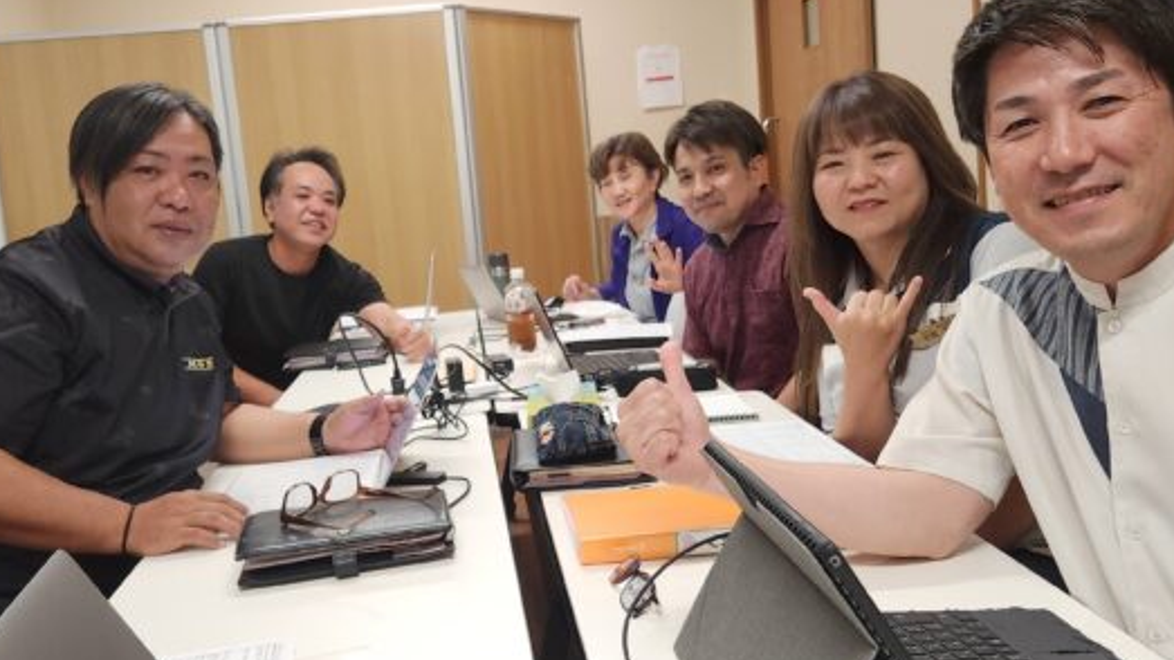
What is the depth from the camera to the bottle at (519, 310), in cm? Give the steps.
Opposite edges: (516, 267), (525, 352)
Actual size across the line of sight ≈ 21.8 cm
Apparent size = sqrt((525 - 516)^2 + (352 - 267)^2) = 85 px
Focal length ≈ 1150 px
Distance = focal length * actual size / apparent size = 1150 * 21.8 / 85 = 294.9 cm
